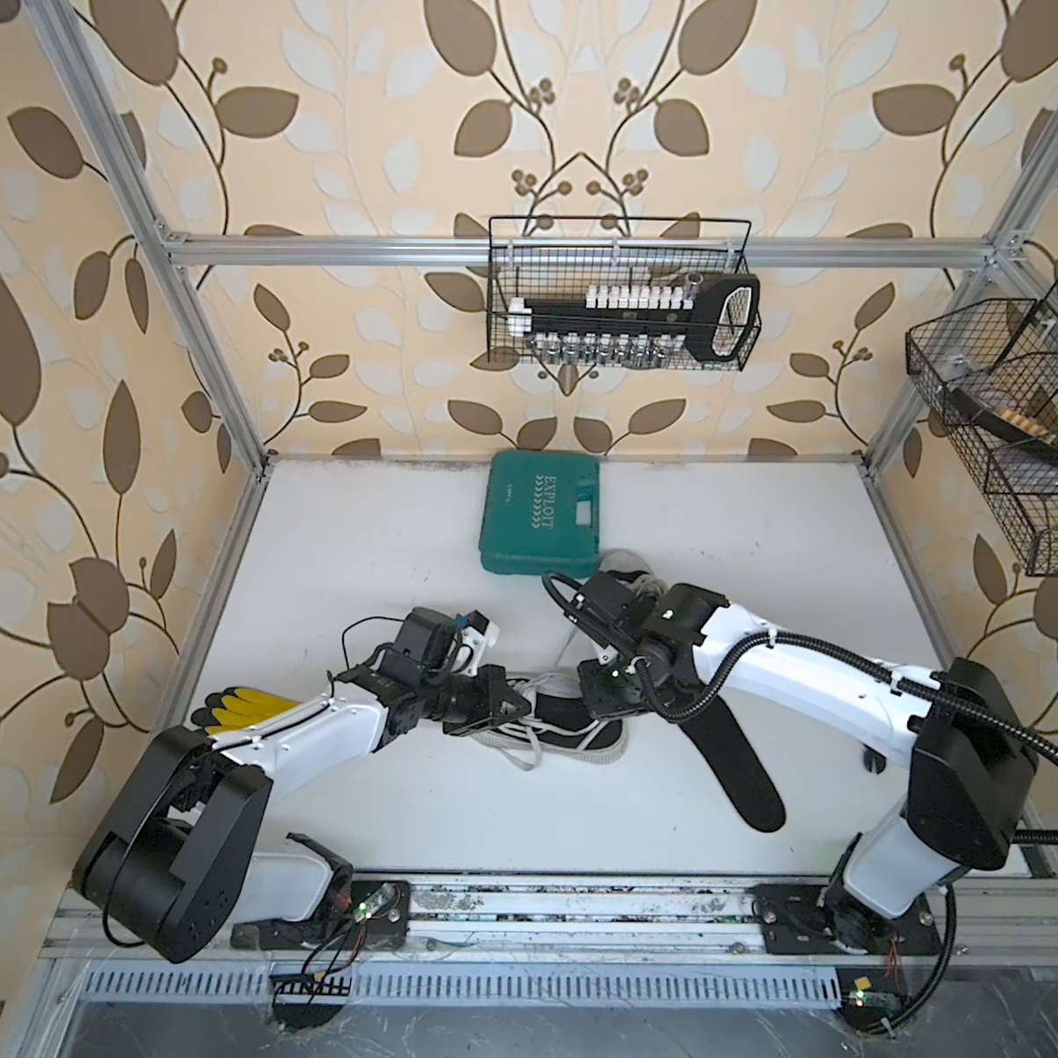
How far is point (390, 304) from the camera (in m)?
1.01
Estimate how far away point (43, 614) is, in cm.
73.8
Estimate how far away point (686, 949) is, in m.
0.74
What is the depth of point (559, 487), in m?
1.12
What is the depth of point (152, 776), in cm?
45.3
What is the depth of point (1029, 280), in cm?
87.3
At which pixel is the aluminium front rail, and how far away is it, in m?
(236, 971), 0.724 m
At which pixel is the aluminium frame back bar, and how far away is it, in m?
(189, 249), 0.929 m
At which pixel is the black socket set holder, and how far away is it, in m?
(714, 316), 0.849 m
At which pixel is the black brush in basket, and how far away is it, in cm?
(1042, 443), 76.6 cm
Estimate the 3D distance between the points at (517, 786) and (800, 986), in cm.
38.0
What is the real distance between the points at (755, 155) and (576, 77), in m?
0.25
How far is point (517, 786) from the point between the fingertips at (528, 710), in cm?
10.7
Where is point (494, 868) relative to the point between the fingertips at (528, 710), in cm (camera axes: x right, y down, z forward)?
-4.2, 17.8, -5.3
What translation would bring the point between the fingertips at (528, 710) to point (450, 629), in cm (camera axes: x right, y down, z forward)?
-8.8, -12.5, -12.3
